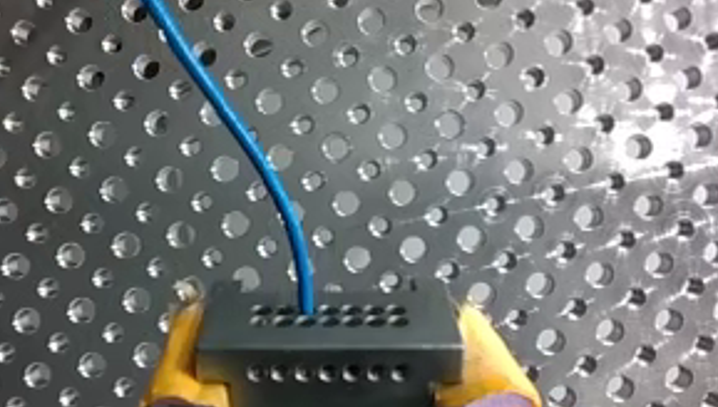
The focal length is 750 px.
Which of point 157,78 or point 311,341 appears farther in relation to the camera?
point 157,78

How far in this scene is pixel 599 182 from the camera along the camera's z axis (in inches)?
10.32

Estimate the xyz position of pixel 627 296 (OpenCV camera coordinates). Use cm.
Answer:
(9.2, 3.2, 26.4)

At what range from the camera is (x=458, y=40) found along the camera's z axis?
10.30 inches

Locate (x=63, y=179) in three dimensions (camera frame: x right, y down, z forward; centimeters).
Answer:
(-10.5, -0.8, 26.1)

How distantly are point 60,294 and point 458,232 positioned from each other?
14.3cm

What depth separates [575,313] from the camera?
264 millimetres

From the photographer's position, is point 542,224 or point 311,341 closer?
point 311,341

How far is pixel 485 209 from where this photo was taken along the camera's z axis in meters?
0.262

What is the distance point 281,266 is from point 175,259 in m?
0.038

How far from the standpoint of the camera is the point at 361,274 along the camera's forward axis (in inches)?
10.30

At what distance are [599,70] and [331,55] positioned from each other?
91 mm

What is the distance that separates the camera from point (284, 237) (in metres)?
0.262

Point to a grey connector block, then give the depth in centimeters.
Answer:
(329,346), 11.4 centimeters

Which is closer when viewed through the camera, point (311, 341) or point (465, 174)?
point (311, 341)

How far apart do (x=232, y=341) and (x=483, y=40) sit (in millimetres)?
177

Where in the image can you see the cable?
(227,115)

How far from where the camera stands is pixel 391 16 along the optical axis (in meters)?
0.261

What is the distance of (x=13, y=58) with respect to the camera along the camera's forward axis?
261 mm
